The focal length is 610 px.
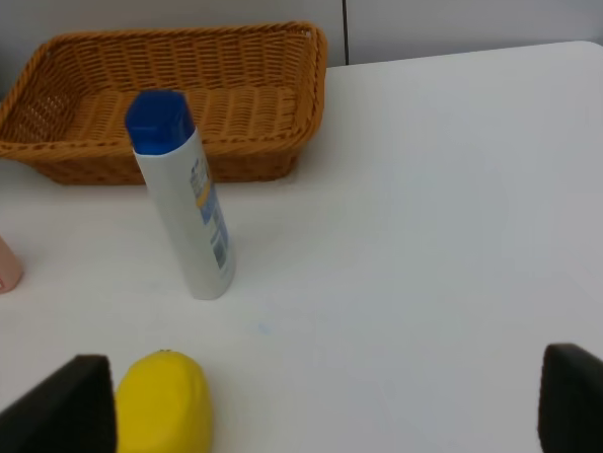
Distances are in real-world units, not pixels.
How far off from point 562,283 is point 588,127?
0.610 ft

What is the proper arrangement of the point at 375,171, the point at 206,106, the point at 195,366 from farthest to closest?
1. the point at 206,106
2. the point at 375,171
3. the point at 195,366

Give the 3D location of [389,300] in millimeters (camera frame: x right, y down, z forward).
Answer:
(66, 55, 455)

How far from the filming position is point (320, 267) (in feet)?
1.587

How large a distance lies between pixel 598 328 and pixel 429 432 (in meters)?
0.141

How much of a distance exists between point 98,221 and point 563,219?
0.393 metres

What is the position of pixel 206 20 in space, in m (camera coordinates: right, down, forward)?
(-0.103, -0.223, 0.665)

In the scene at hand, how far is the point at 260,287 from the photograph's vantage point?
1.563 ft

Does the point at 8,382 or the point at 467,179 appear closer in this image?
the point at 8,382

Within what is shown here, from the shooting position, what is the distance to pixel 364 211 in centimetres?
51.9

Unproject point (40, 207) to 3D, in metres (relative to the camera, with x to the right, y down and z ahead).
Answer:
(-0.240, -0.018, 0.568)

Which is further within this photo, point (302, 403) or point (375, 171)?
point (375, 171)

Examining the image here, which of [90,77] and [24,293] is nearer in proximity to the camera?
[24,293]

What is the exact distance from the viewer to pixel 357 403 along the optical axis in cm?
40.2

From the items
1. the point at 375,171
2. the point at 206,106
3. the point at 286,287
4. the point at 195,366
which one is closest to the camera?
the point at 195,366

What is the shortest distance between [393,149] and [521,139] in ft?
0.377

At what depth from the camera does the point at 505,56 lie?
65.0 cm

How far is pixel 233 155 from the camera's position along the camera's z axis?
500 millimetres

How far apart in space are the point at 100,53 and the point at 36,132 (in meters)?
0.118

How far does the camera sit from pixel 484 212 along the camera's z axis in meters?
0.503

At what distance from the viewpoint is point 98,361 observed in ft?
0.375

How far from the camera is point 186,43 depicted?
63.6 cm

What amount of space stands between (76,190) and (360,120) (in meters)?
0.279
